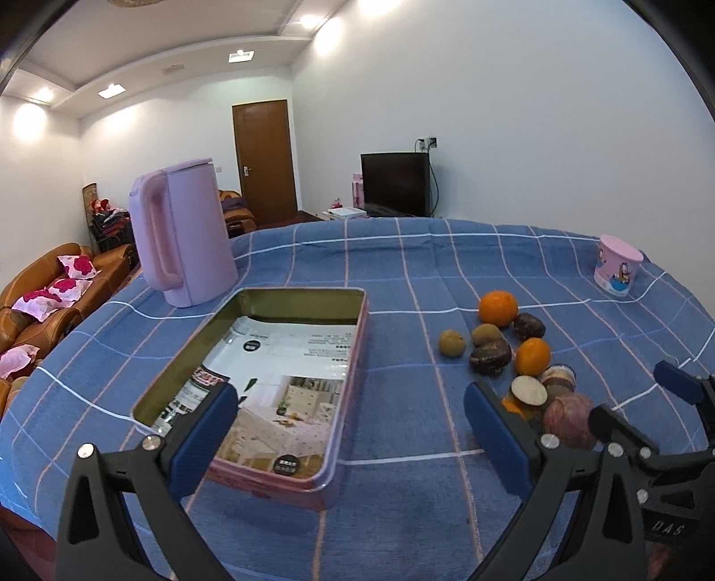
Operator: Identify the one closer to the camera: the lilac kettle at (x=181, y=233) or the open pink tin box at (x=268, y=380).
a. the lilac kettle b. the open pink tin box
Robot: b
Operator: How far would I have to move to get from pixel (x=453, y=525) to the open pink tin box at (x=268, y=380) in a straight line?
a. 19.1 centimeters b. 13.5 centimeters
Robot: a
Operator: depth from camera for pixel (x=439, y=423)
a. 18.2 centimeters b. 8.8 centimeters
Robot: a
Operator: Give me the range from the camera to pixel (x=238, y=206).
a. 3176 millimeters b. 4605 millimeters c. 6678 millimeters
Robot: a
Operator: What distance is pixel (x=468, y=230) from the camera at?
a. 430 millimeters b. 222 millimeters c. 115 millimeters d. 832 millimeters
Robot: a
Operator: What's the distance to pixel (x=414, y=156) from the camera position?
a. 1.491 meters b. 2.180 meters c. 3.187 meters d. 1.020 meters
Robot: a
